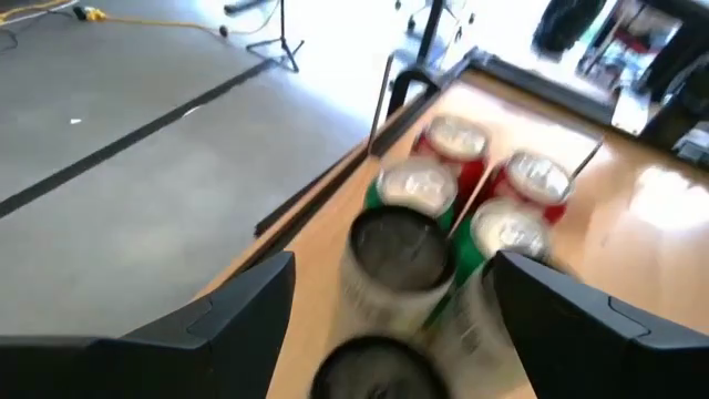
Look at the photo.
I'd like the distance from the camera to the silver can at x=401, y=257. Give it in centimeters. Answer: 16.9 cm.
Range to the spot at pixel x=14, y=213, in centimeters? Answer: 128.7 cm.
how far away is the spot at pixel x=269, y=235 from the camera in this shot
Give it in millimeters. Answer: 378 mm.
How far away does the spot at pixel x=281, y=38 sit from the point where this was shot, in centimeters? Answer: 228.9 cm.
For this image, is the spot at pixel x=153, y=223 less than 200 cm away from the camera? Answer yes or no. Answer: Yes.
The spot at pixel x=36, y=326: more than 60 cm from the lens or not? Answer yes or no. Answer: Yes.
